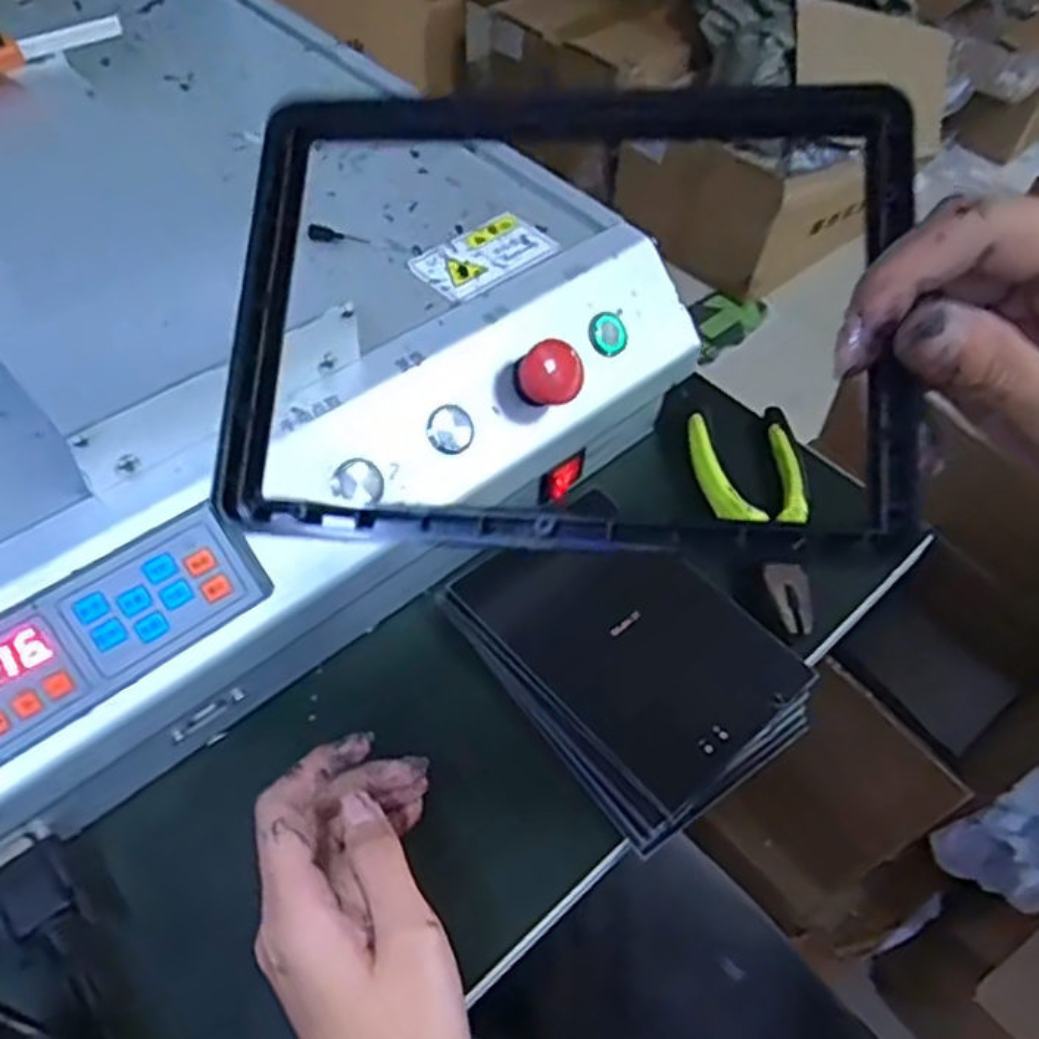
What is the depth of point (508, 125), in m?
0.213
